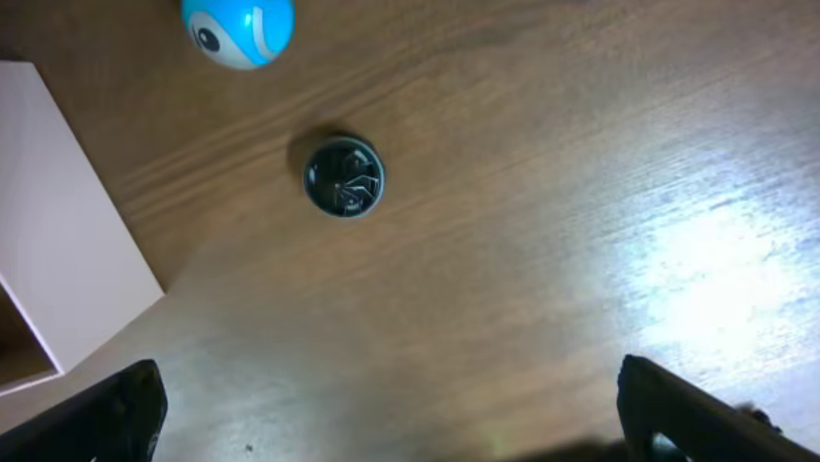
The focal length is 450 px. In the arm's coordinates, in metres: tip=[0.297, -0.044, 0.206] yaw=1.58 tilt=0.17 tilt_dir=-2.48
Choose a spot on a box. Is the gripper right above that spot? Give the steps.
Box: pixel (67, 286)
Going straight down, the gripper lands at: (414, 181)
Error right in the picture ≈ -0.205 m
Error up in the picture ≈ -0.055 m
Picture right, in the arm's axes = (cos(yaw), sin(yaw)) = (cos(1.58), sin(1.58)) = (-0.009, 1.000)
Picture up, in the arm's axes = (-sin(yaw), cos(yaw)) = (-1.000, -0.009)
Move = error right × picture right + error up × picture up = -0.205 × (-0.009, 1.000) + (-0.055) × (-1.000, -0.009) = (0.057, -0.205) m
New position = tip + move = (0.297, -0.044) + (0.057, -0.205) = (0.354, -0.249) m
Length of the move = √(0.057² + (-0.205)²) = 0.213 m
Lined up (within 0.02 m)? 0.213 ≥ 0.02, so no
